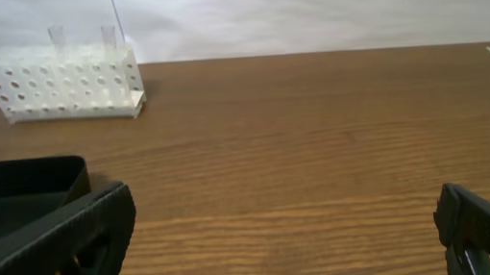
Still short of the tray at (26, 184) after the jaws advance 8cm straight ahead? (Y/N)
Y.
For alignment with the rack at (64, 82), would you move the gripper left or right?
Left.
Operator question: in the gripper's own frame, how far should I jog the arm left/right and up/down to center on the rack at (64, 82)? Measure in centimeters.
30.1cm left and 9.9cm down.
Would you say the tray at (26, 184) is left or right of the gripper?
Left.
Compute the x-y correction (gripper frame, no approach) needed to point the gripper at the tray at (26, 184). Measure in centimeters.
26.8cm left and 15.0cm down.
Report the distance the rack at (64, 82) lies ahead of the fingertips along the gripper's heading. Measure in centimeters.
30.6cm.
